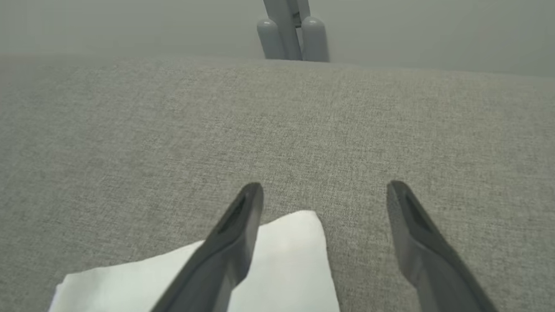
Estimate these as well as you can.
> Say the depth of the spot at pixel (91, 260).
16 centimeters
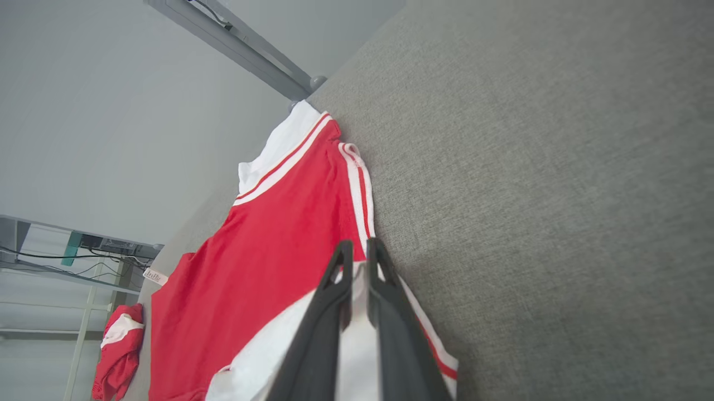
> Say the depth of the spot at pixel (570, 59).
13 centimeters
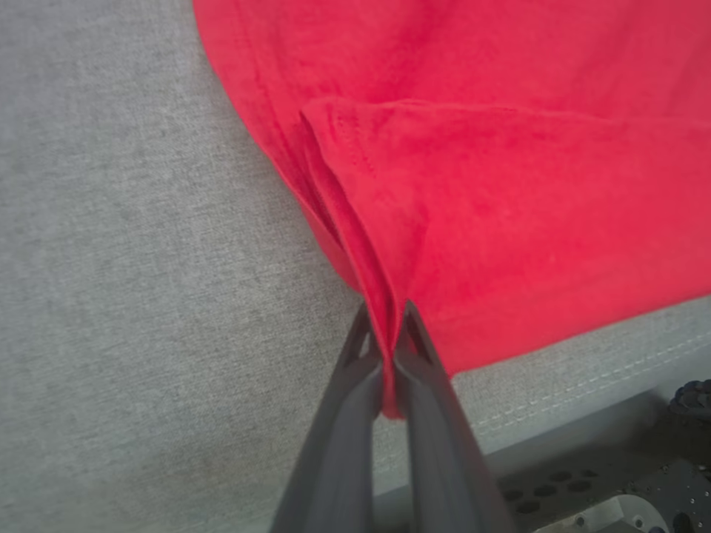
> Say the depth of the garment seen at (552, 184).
13 centimeters
